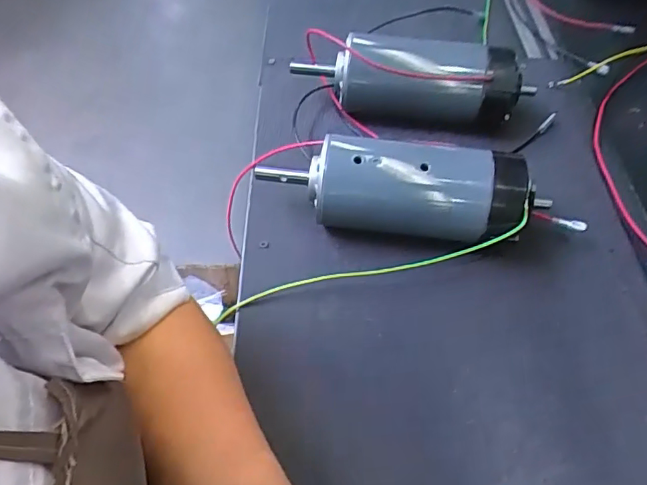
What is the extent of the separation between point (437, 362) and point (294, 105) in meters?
0.308

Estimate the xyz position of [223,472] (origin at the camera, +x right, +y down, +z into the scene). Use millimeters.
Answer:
(-42, 97, 226)

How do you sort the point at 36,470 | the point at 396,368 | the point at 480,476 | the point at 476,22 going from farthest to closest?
the point at 476,22, the point at 396,368, the point at 480,476, the point at 36,470

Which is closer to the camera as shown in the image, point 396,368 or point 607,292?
point 396,368

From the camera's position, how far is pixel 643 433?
0.349 meters

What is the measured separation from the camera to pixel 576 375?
1.226ft

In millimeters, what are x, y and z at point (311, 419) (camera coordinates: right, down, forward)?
(-8, 116, 352)

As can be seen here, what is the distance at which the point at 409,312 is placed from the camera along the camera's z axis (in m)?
0.400

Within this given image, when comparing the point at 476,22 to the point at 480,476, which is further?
the point at 476,22

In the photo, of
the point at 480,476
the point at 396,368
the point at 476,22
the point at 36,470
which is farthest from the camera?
the point at 476,22

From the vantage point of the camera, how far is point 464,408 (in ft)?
1.172

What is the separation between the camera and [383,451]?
338mm

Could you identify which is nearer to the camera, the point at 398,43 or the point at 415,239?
the point at 415,239

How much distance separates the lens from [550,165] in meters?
0.494

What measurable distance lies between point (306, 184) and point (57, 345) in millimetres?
264

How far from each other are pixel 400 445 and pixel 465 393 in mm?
60

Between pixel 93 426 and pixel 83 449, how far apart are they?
10 mm

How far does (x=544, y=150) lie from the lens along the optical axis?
0.509 metres

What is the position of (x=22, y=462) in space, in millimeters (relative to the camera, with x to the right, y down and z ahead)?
(-93, 68, 166)

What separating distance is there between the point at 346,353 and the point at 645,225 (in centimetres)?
28.2

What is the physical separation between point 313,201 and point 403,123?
0.493 ft

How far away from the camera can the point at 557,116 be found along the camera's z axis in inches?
20.77

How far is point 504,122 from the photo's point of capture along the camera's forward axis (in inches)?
20.06
